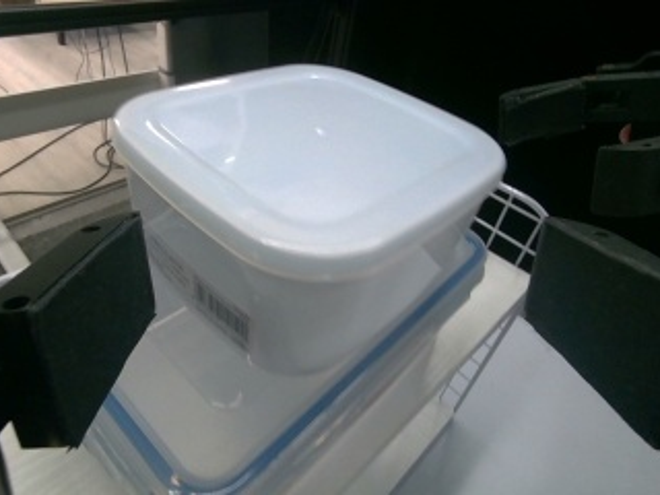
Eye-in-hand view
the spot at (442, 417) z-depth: 44.6 centimetres
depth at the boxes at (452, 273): 21.9 centimetres
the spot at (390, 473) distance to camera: 39.5 centimetres
